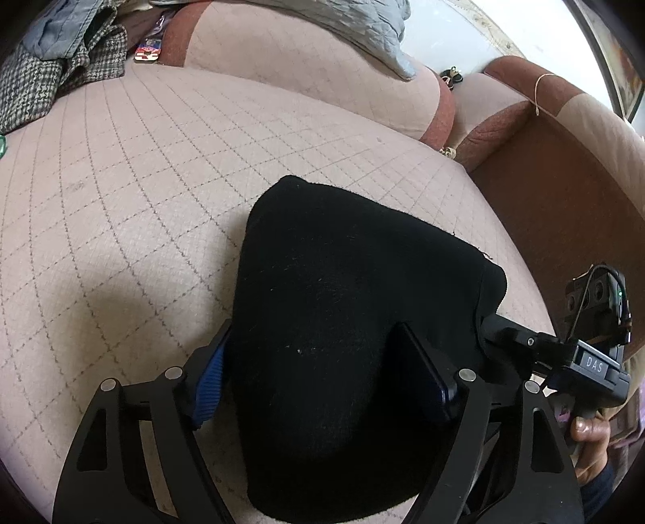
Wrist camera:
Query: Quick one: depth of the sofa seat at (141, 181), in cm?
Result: 14.6
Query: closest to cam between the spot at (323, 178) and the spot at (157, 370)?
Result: spot at (157, 370)
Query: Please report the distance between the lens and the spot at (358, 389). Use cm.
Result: 7.9
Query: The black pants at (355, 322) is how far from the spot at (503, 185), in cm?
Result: 73.3
